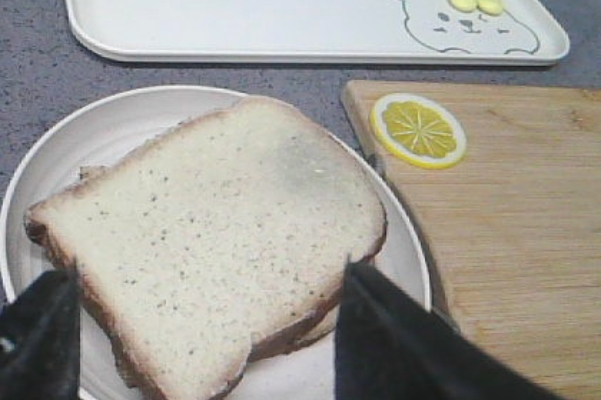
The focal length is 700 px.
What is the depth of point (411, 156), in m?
0.40
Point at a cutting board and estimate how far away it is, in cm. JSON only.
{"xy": [540, 229], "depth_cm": 39.8}
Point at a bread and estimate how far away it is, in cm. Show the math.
Location: (209, 245)
Endpoints: (153, 140), (295, 345)
Span in the image = √((295 − 153)² + (345 − 140)²) = 249 px
True span ≈ 10.9 cm
Depth = focal length × true span ÷ span in the image = 700 × 10.9 ÷ 249 = 30.6 cm
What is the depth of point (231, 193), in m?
0.31
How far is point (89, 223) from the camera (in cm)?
29.1
